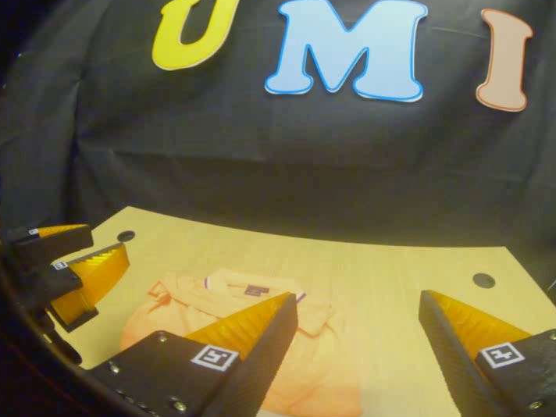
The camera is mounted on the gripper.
Question: Camera-to-pixel <490, 337> range? Give it in millimeters. Roughly is fine.
Answer: 65mm, roughly.

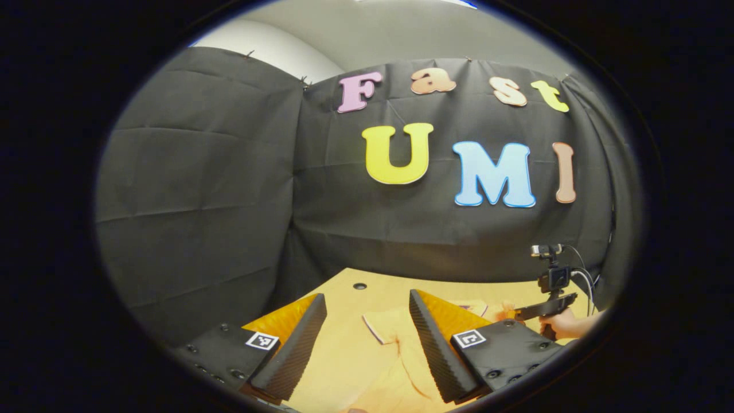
Question: Camera-to-pixel <469, 210> range? Give it in millimeters. Roughly is fine.
Answer: 688mm, roughly.

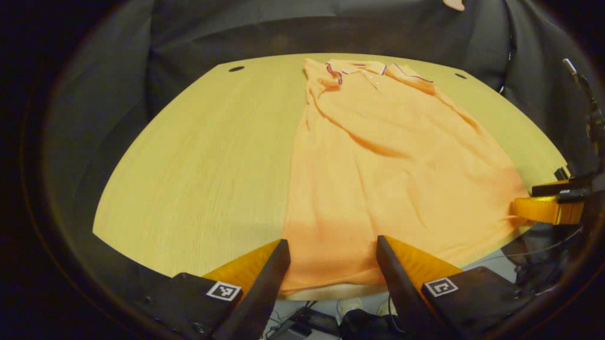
Question: Camera-to-pixel <252, 153> range? Give it in millimeters. Roughly is fine.
Answer: 250mm, roughly.

